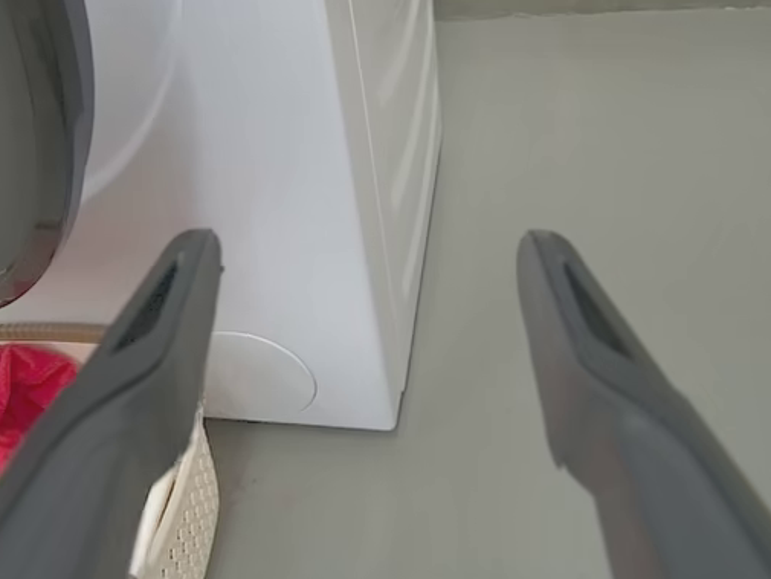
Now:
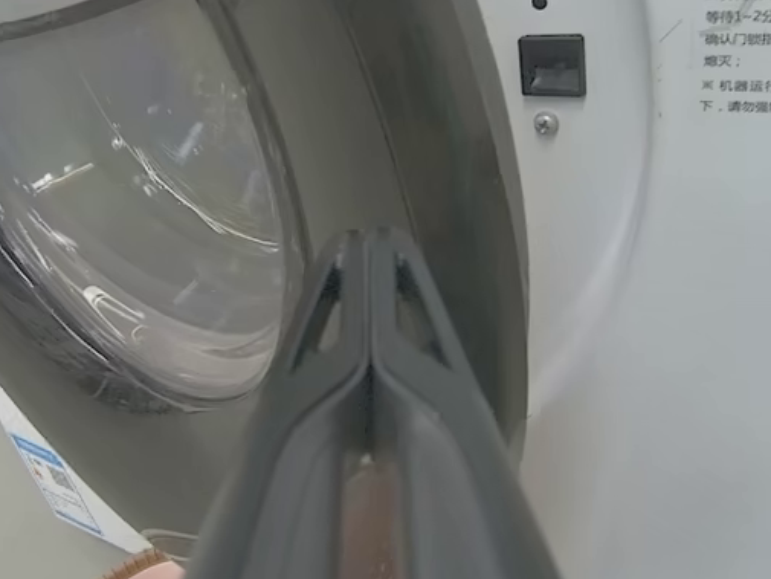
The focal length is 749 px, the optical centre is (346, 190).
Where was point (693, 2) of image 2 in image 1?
out of view
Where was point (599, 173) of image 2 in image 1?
out of view
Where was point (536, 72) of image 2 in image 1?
out of view
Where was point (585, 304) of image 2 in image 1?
[168, 16]
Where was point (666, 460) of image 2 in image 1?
[243, 124]
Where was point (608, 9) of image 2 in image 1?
out of view
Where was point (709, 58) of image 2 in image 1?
out of view
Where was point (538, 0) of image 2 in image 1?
out of view
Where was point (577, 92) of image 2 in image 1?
out of view
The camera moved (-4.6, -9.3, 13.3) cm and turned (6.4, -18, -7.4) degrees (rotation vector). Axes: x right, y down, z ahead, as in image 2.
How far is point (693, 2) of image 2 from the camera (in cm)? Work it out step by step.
In image 1: out of view, so can't triangulate
Depth by eye ≈ 20.6 cm
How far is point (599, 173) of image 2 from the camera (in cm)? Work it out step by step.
In image 1: out of view, so can't triangulate
Depth by eye ≈ 26.0 cm
